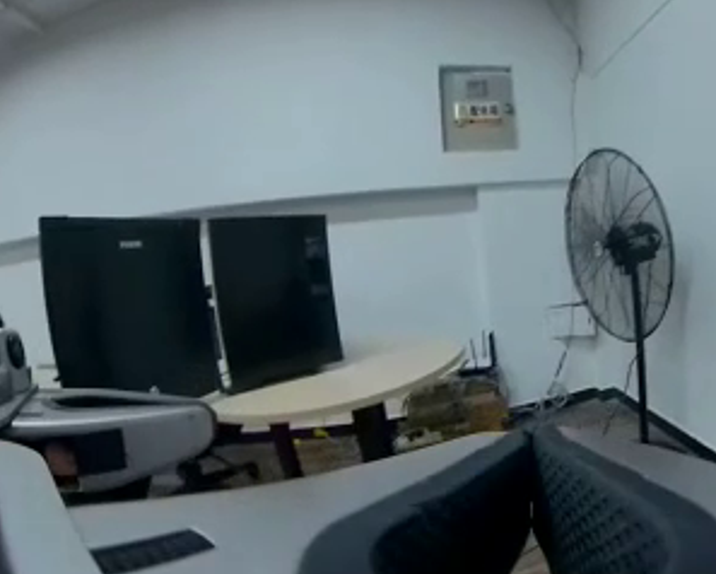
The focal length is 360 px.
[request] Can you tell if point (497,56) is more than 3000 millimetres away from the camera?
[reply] no
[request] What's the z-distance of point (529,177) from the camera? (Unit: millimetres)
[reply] I'd say 2200 millimetres.
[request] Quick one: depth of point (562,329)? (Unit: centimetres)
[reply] About 223.1 centimetres.
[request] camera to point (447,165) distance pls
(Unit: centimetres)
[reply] Approximately 229.4 centimetres.
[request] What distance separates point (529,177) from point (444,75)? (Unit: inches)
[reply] roughly 36.6 inches
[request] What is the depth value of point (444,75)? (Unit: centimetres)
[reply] Close to 226.1 centimetres.
